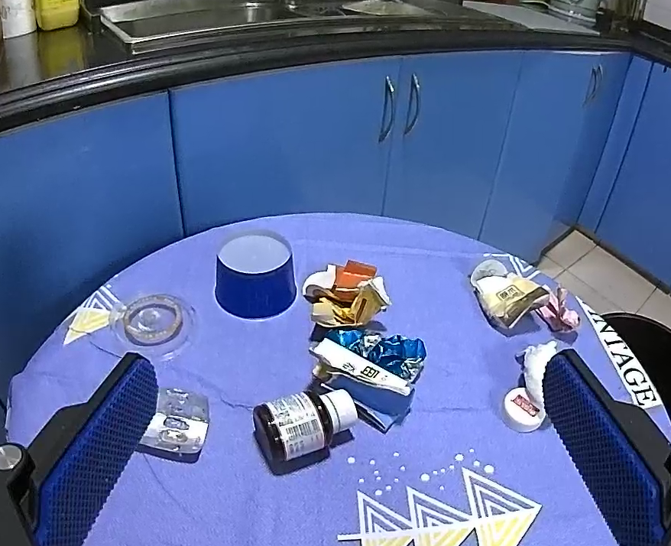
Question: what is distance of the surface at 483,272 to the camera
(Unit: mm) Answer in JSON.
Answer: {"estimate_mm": 503}

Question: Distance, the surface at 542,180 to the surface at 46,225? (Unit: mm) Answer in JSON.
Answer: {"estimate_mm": 1201}

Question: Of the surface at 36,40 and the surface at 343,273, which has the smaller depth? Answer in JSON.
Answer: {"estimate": "surface at 343,273"}

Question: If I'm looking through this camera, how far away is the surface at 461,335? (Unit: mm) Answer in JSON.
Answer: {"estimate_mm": 446}

